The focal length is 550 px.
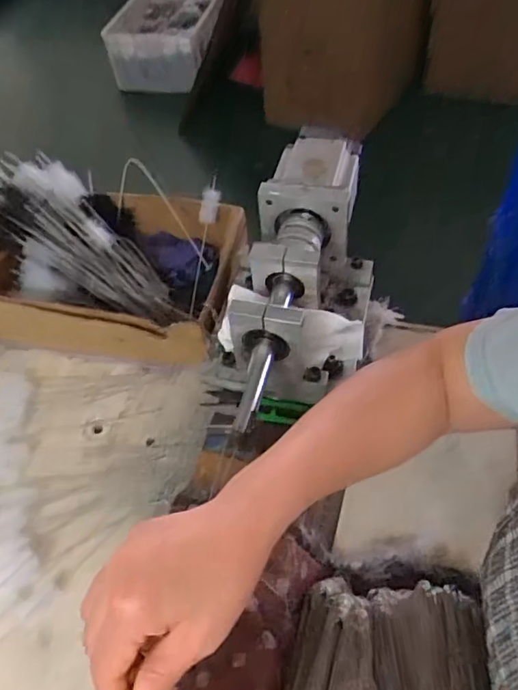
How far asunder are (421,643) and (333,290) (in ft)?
1.085

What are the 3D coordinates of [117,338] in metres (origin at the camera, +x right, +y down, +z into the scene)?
(-0.149, -0.007, 0.578)

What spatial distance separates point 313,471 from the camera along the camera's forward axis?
1.103 feet

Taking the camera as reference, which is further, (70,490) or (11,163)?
(11,163)

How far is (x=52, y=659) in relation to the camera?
1.507ft

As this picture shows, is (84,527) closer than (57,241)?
Yes

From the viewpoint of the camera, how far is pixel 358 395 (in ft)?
1.216

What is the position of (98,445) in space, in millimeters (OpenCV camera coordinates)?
(-170, 106, 579)

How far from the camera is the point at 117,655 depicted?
0.273 metres

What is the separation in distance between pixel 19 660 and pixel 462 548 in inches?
15.31

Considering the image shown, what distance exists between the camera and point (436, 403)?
1.229ft

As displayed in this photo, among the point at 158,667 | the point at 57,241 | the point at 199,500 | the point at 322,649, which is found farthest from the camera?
the point at 57,241

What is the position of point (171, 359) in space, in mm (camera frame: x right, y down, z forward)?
(-95, 15, 595)

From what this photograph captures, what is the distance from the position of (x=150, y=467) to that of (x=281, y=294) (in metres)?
0.224

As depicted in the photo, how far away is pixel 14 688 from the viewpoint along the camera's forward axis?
0.446 meters

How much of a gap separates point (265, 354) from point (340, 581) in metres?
0.201

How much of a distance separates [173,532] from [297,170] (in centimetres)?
37.6

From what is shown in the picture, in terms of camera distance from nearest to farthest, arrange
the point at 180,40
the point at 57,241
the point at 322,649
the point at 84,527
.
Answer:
the point at 322,649 < the point at 84,527 < the point at 57,241 < the point at 180,40

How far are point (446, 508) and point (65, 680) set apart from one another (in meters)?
0.363

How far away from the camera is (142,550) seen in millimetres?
290

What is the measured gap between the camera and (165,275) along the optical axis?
65.3 cm

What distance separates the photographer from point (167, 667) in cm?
28.2

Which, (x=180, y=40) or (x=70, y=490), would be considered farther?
(x=180, y=40)
